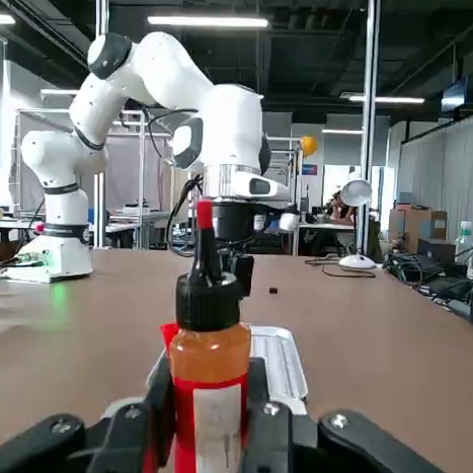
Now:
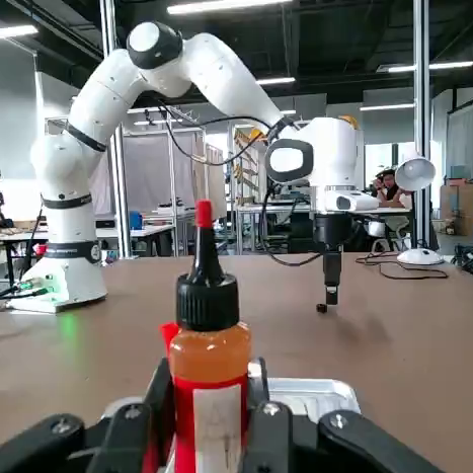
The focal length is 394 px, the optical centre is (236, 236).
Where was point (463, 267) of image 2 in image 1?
[388, 271]
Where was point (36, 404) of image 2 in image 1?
[58, 334]
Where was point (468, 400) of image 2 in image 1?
[366, 342]
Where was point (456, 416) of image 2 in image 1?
[356, 349]
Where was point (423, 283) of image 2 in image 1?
[356, 280]
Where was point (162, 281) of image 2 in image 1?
[138, 266]
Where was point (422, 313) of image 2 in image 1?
[349, 297]
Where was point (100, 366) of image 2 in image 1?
[101, 316]
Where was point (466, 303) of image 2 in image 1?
[383, 293]
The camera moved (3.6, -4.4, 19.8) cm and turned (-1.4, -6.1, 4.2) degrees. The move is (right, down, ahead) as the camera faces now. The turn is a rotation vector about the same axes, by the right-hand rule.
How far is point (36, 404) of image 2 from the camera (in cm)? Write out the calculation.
In image 1: (58, 334)
Lens distortion: small
Corrected for the turn = (58, 334) rotated by (1.4, 6.1, -4.2) degrees = (114, 331)
Disparity in x = 114 − 36 = 78 px
Pixels from centre = 114 − 236 = -122 px
Depth = (focal length × move right − pixels from centre × move ahead) / disparity = (394 × 3.6 − (-122) × 19.8) / 78 = (1418.4 − (-2415.6)) / 78 = 3834 / 78 = 49.2 cm
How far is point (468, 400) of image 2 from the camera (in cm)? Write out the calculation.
In image 1: (366, 342)
Lens distortion: small
Corrected for the turn = (366, 342) rotated by (1.4, 6.1, -4.2) degrees = (421, 324)
Disparity in y = 324 − 400 = -76 px
Pixels from centre = 324 − 236 = 88 px
Depth = (focal length × move down − pixels from centre × move ahead) / disparity = (394 × (-4.4) − 88 × 19.8) / (-76) = (-1733.6 − 1742.4) / (-76) = -3476 / (-76) = 45.7 cm
